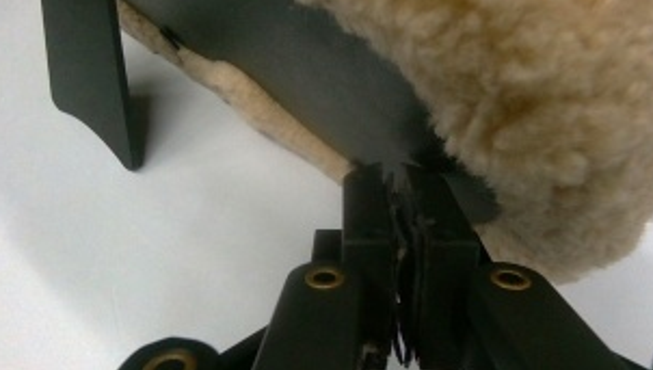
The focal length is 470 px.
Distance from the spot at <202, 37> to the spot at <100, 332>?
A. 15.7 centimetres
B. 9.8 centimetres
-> B
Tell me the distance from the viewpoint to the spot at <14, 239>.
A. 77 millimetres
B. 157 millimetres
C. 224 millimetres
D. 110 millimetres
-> B
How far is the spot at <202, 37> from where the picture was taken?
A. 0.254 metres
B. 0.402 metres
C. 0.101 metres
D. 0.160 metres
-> D
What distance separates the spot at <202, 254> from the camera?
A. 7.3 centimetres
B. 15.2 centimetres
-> B
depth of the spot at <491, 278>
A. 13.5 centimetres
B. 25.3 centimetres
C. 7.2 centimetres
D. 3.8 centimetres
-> C
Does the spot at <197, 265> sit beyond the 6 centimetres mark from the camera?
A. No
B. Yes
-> B
